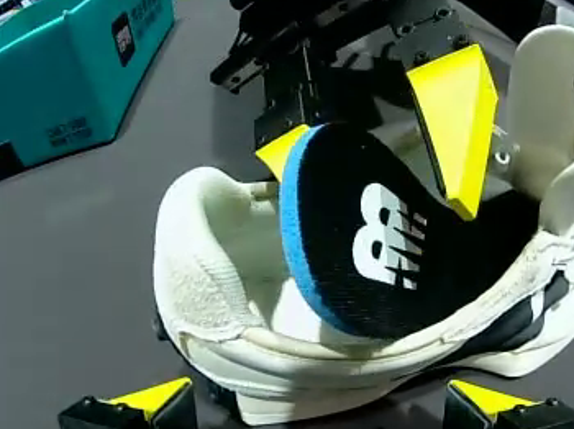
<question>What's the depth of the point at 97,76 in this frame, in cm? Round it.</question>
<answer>Roughly 27 centimeters</answer>
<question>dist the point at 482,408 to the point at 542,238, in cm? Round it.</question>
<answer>Roughly 6 centimeters</answer>
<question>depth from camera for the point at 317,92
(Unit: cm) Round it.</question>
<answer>Roughly 12 centimeters</answer>
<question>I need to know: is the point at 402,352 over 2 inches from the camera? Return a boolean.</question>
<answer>True</answer>
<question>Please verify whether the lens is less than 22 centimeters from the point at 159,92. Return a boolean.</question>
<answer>False</answer>
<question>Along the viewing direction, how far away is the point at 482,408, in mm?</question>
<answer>Roughly 69 millimeters</answer>
